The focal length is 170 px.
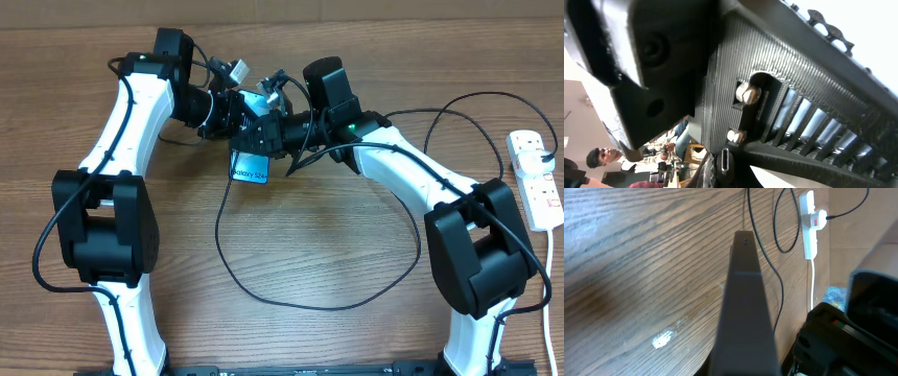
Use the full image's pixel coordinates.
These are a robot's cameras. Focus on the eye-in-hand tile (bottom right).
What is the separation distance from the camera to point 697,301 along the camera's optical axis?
0.798 ft

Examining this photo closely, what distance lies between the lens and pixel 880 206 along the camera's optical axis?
0.651 meters

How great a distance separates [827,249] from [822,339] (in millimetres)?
843

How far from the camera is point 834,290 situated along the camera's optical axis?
3.050 ft

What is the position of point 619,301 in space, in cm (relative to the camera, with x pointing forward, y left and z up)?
(16.9, 11.2, -1.9)

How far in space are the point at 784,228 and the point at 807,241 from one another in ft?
0.517

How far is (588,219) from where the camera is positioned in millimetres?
145

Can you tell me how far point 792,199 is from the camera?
1.482 feet

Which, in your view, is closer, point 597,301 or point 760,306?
point 760,306

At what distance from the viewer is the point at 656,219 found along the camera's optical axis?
188 mm

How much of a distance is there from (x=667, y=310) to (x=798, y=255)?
44.8cm

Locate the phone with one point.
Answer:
(743,292)

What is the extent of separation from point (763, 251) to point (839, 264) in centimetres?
68.0

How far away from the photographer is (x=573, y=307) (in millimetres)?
143

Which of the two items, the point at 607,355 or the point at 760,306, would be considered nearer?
the point at 760,306

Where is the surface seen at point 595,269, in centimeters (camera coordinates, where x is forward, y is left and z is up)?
(15.2, 12.3, 1.1)

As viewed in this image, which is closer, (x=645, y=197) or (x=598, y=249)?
(x=598, y=249)

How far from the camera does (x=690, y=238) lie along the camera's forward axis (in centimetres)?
22.5
